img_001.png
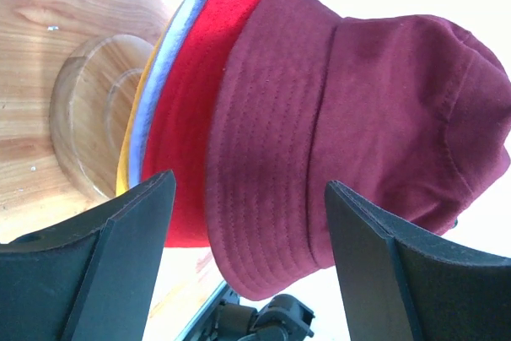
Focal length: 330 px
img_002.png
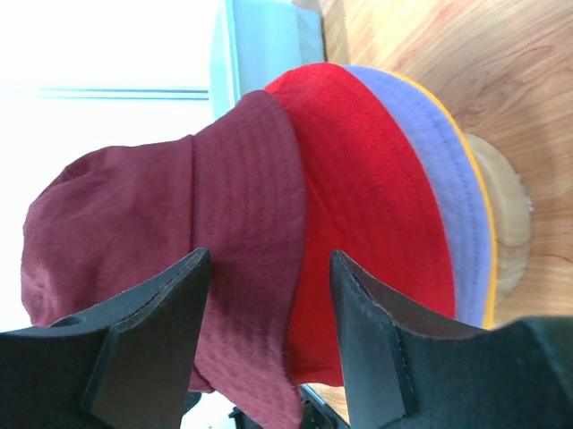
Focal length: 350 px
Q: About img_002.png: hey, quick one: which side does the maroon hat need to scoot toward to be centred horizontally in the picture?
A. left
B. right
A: B
